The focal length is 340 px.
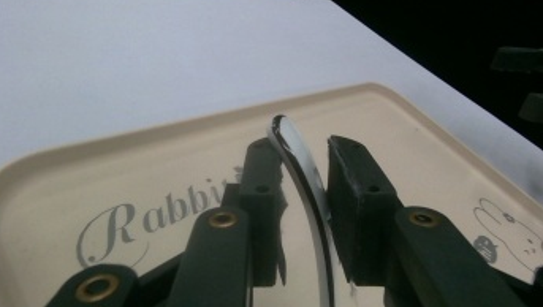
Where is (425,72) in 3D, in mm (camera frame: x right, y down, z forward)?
(242, -129, 536)

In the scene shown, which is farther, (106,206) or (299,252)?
(299,252)

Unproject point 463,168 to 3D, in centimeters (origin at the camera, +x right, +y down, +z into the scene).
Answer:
(19.1, 1.5, 34.1)

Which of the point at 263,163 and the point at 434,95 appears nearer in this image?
the point at 263,163

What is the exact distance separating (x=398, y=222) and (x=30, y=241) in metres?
0.14

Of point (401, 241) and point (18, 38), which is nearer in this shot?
point (401, 241)

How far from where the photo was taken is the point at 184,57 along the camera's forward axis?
28.6 cm

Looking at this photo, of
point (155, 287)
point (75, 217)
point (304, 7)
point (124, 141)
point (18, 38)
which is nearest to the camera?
point (155, 287)

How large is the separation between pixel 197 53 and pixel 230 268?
27.0 cm

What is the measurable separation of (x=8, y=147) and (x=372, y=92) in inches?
12.90

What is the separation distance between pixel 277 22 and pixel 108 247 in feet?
1.17

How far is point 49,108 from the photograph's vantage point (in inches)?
7.55

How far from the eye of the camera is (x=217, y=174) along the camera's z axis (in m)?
0.20

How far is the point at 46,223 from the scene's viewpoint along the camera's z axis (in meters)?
0.14

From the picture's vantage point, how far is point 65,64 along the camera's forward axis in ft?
0.73

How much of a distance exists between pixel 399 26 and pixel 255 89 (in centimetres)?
100.0

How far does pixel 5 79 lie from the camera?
0.635 ft

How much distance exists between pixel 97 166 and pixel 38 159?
2.6cm

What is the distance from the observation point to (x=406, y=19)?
1100 millimetres

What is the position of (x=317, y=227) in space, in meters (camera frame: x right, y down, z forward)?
(0.012, 0.019, 0.091)

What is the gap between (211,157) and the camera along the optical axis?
8.34 inches

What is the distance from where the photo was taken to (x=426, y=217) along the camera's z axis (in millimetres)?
71

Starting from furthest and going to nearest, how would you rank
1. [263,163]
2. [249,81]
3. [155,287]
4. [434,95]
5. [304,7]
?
[304,7] > [434,95] > [249,81] > [263,163] > [155,287]
